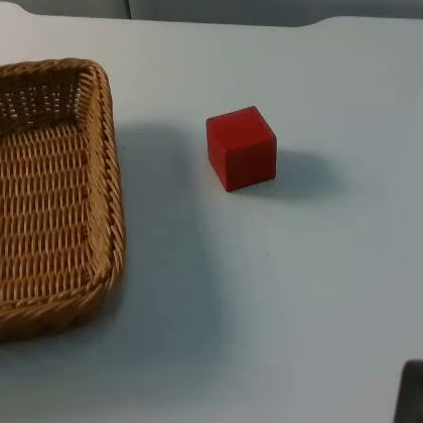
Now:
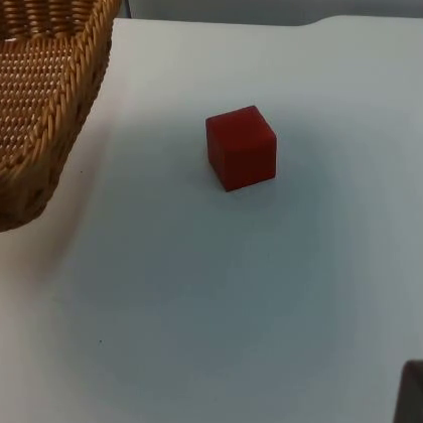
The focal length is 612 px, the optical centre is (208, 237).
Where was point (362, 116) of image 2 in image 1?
[362, 116]
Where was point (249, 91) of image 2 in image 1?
[249, 91]
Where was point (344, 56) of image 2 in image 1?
[344, 57]
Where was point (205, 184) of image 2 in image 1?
[206, 185]
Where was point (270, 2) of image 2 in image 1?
[270, 3]
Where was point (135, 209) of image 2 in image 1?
[135, 210]
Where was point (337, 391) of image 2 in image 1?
[339, 392]
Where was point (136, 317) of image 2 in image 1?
[137, 318]
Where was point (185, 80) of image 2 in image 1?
[185, 80]
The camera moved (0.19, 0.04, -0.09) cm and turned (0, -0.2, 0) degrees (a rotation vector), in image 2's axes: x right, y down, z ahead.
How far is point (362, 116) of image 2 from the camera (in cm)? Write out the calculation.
In image 1: (362, 116)
Lens distortion: small
Without the rotation = (362, 116) rotated by (0, 0.2, 0) degrees = (364, 116)
Disparity in x = 364 − 362 = 2 px, too small to triangulate
Depth by eye ≈ 61.8 cm
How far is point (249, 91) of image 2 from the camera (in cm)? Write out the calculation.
In image 1: (249, 91)
Lens distortion: small
Without the rotation = (249, 91) rotated by (0, 0.2, 0) degrees = (251, 91)
Disparity in x = 251 − 249 = 2 px, too small to triangulate
Depth by eye ≈ 65.9 cm
